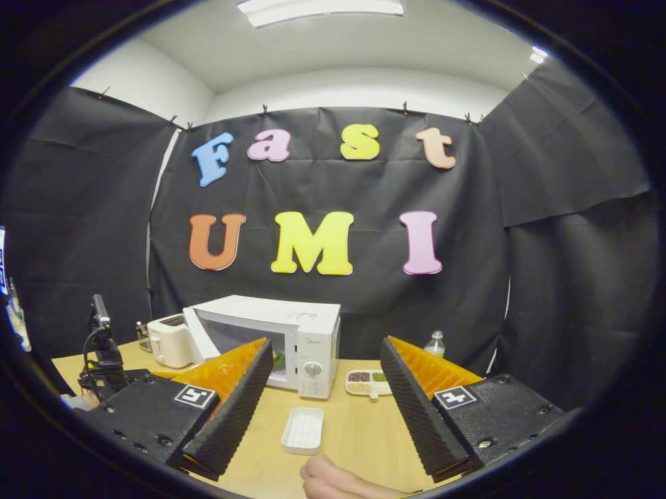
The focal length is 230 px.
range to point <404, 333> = 84 centimeters.
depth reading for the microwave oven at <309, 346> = 46 centimeters.
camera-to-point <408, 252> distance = 87 centimeters.
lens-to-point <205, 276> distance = 90 centimeters.
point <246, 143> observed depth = 99 centimeters.
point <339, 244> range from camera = 93 centimeters.
